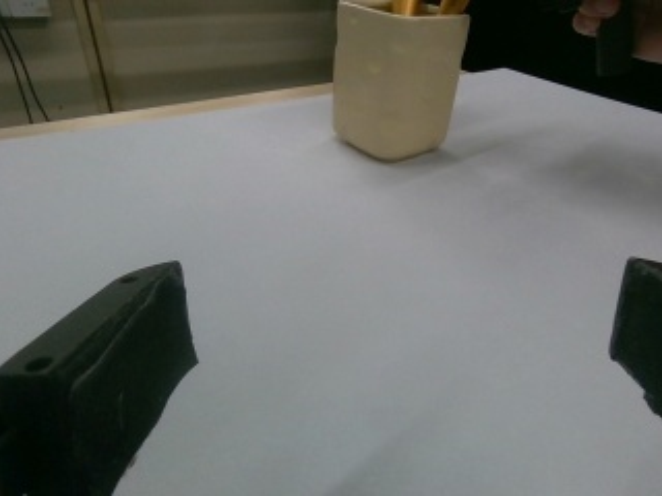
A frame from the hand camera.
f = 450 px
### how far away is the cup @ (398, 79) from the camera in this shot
I'd say 32.0 centimeters.

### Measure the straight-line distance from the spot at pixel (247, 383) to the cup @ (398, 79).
About 23.7 centimeters.

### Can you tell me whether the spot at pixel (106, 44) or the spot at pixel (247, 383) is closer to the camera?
I'd say the spot at pixel (247, 383).

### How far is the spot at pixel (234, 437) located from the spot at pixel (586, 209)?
approx 28.6 centimeters

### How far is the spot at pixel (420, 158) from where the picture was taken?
About 37.6 centimeters.

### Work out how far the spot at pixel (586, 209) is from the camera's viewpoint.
That's 31.7 centimeters.

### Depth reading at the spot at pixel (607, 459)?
Somewhere near 15.9 centimeters.

